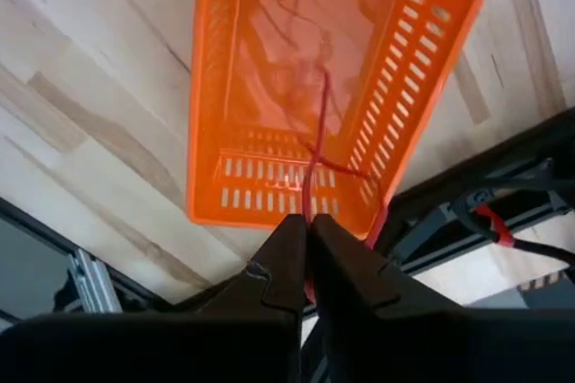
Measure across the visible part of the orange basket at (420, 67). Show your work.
Real size ≈ 11.4 cm
Edge pixels: (190, 91), (434, 105)
Size in the image = √((434 - 190)² + (105 - 91)²) = 244 px
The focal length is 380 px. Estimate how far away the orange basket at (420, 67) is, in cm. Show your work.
Distance from the camera = focal length × real size / size in the image = 380 × 11.4 / 244 = 17.8 cm
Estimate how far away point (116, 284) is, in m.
0.341
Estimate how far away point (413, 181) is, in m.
0.284
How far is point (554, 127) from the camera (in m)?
0.246
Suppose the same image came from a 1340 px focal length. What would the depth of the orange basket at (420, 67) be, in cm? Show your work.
Distance from the camera = focal length × real size / size in the image = 1340 × 11.4 / 244 = 62.6 cm
